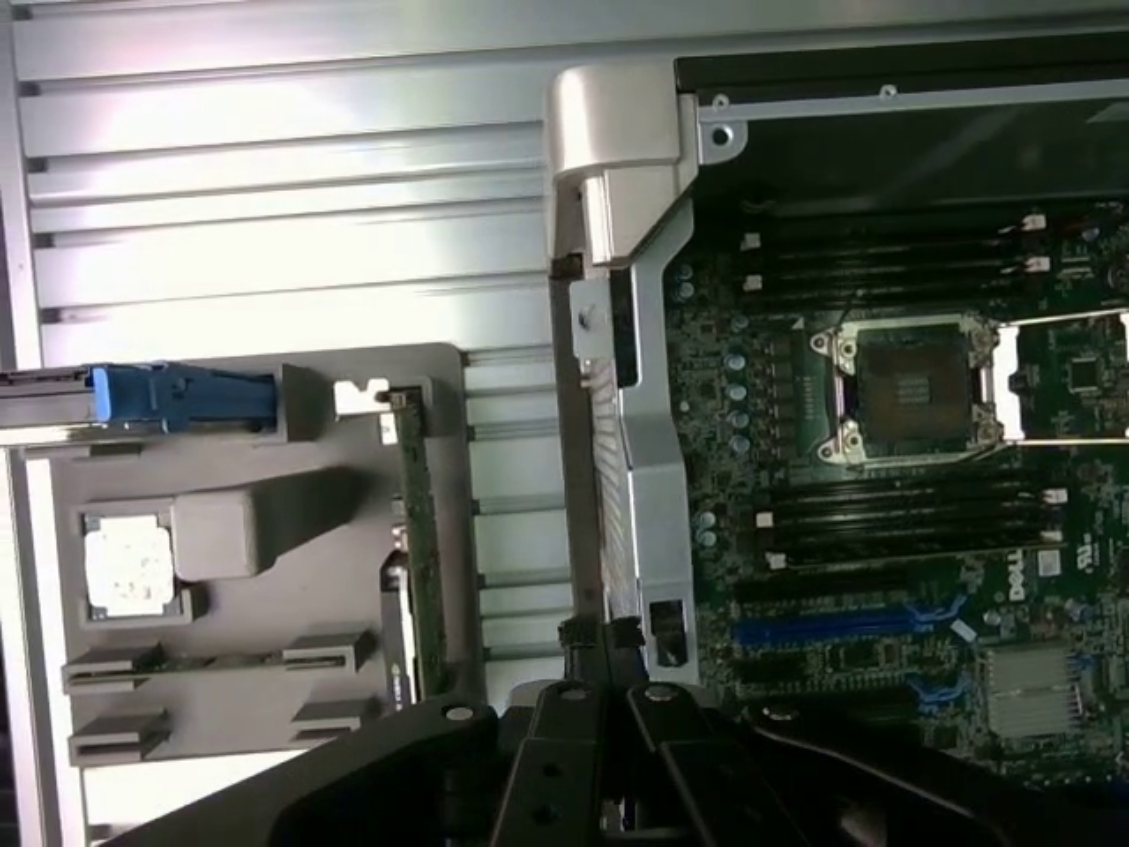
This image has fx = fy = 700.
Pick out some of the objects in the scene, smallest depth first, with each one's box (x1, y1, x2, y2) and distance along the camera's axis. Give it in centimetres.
gray plastic block: [171, 468, 365, 582], 22.4 cm
gray plastic block: [62, 644, 164, 695], 33.7 cm
gray plastic block: [69, 711, 169, 766], 33.9 cm
gray plastic block: [282, 630, 376, 674], 34.3 cm
gray plastic block: [291, 697, 379, 746], 34.5 cm
gray plastic block: [275, 364, 333, 443], 34.8 cm

